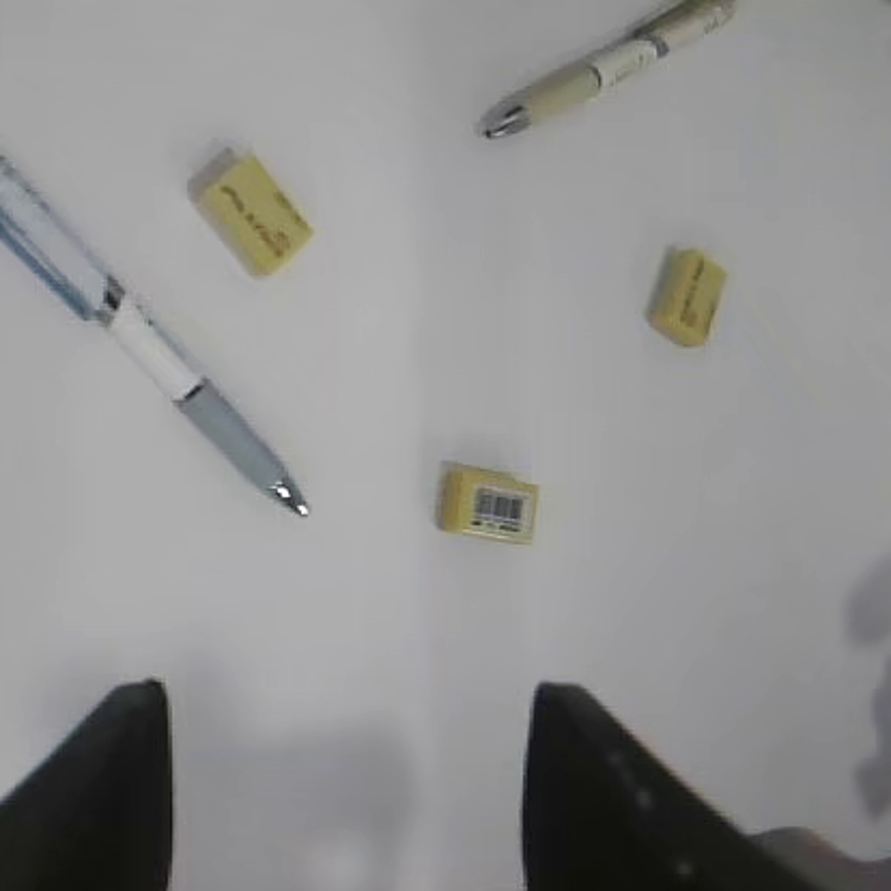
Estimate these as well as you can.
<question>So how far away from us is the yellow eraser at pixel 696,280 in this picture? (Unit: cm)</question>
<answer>roughly 41 centimeters</answer>
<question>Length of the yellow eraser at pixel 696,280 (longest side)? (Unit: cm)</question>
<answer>roughly 4 centimeters</answer>
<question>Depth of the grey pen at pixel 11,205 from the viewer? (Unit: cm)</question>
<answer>roughly 29 centimeters</answer>
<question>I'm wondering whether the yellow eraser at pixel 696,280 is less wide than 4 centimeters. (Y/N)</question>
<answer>Y</answer>
